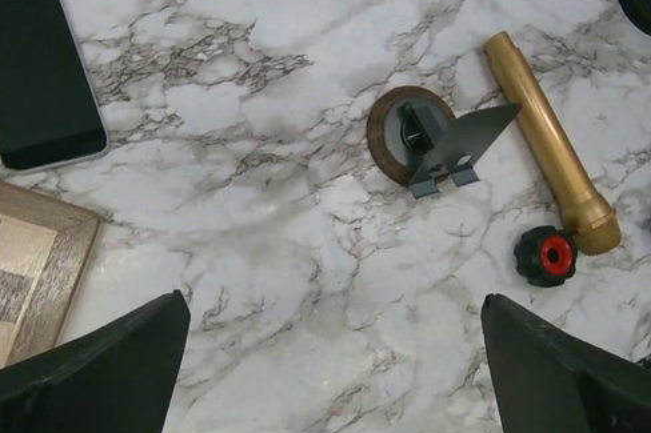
If the photo were mistakenly rotated 180 degrees and then flipped left-to-right, which side of centre would the phone be on, right or left?
Answer:
Left
Is the gripper's left side, from the camera's view, the side facing the phone?
Answer:
Yes
